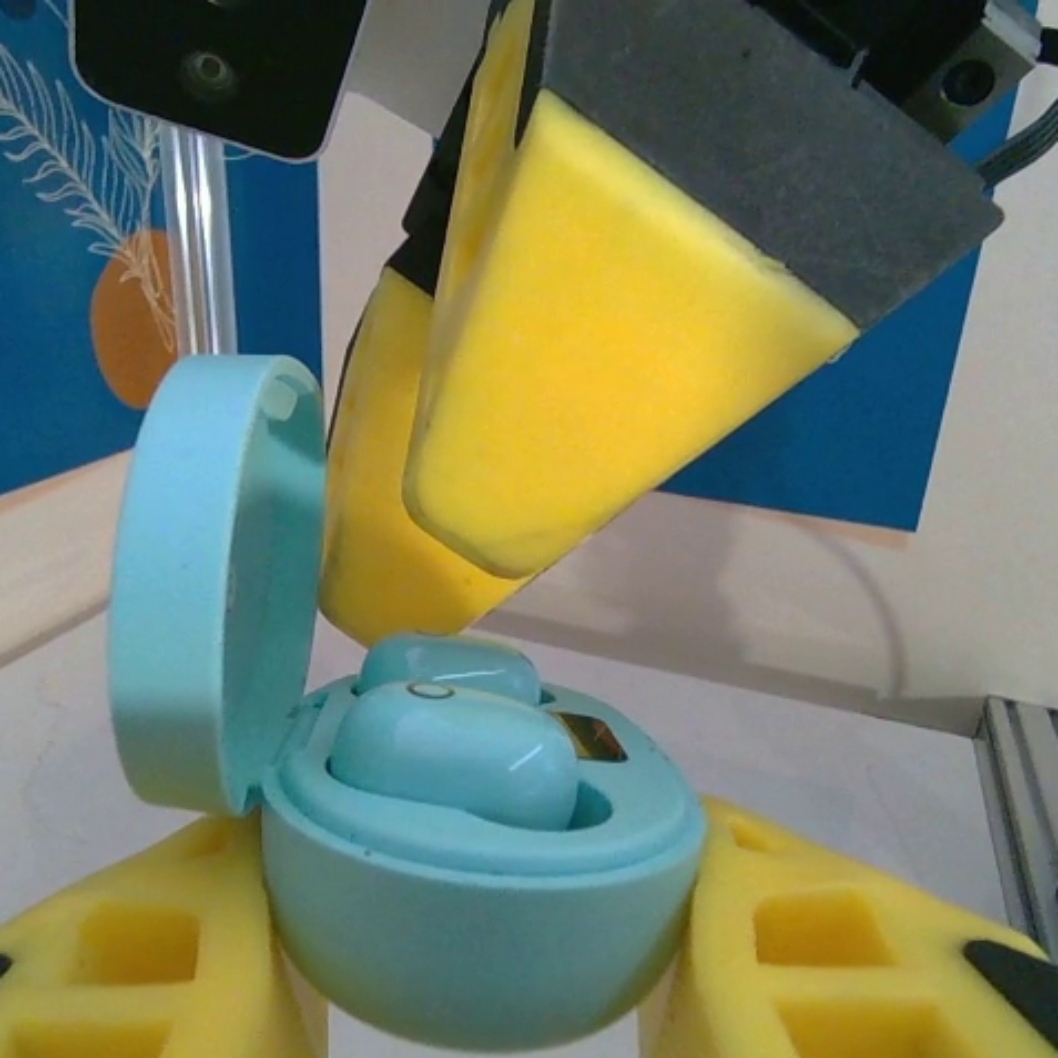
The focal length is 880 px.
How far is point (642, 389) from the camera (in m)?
0.077
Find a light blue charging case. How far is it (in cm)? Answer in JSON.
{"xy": [462, 930], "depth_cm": 6.1}
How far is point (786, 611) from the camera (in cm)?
72.7
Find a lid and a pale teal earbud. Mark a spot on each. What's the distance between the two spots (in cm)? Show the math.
Lid: pixel (220, 511), depth ≈ 6.0 cm
Pale teal earbud: pixel (486, 755), depth ≈ 7.0 cm
Offset in the image plane ≈ 2.7 cm
Depth offset = 7.0 - 6.0 = 1.0 cm
Straight-line distance = √(offset in the image plane² + depth offset²) = √(2.7² + 1.0²) = 2.9 cm
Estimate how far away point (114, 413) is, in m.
0.780
